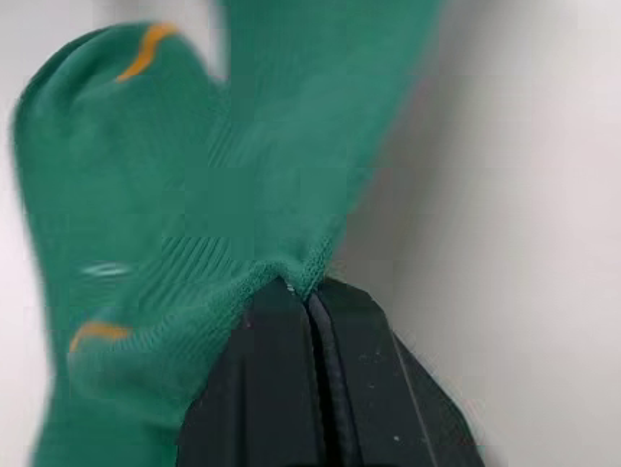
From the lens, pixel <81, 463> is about 5 in away.
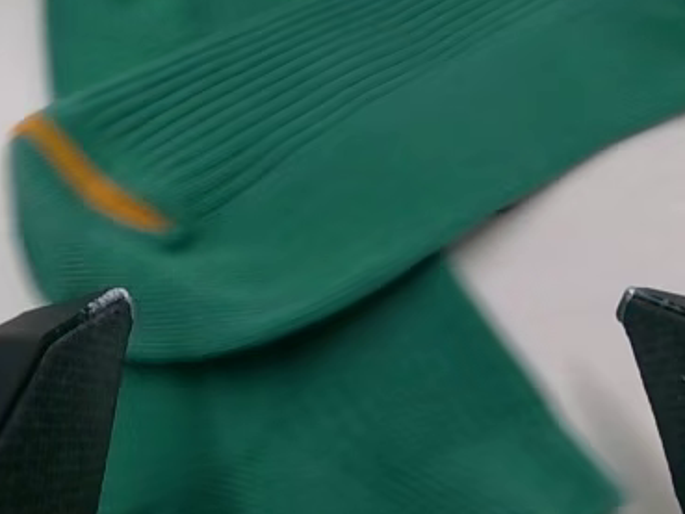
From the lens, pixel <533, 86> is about 7 in away.
